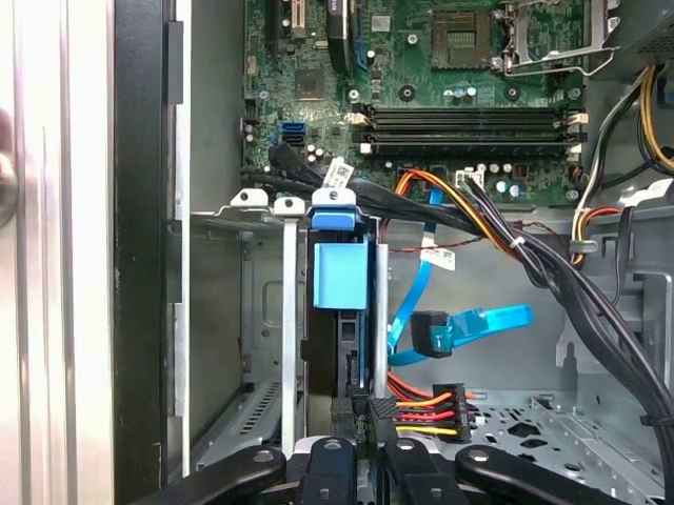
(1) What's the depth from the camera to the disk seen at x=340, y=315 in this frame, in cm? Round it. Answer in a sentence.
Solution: Seen from the camera, the disk seen at x=340, y=315 lies at a depth of 17cm.
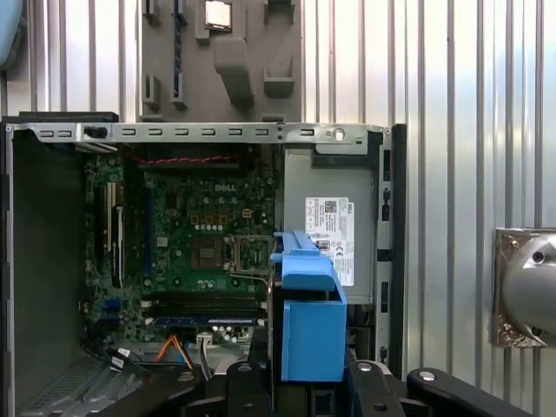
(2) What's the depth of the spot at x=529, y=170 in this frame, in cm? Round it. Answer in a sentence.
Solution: Seen from the camera, the spot at x=529, y=170 lies at a depth of 46cm.
